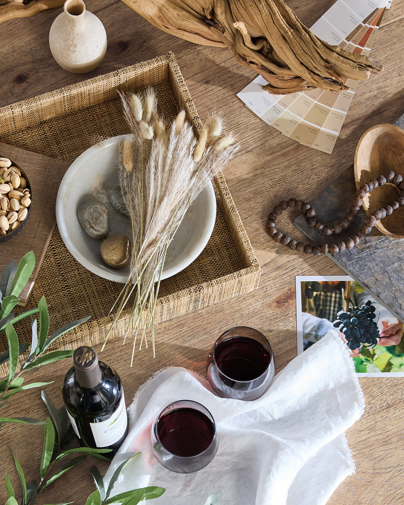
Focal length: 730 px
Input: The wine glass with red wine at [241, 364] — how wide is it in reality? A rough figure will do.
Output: 4 inches
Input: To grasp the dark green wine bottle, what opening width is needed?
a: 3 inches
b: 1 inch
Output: a
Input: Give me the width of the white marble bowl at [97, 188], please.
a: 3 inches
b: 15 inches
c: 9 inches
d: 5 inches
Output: c
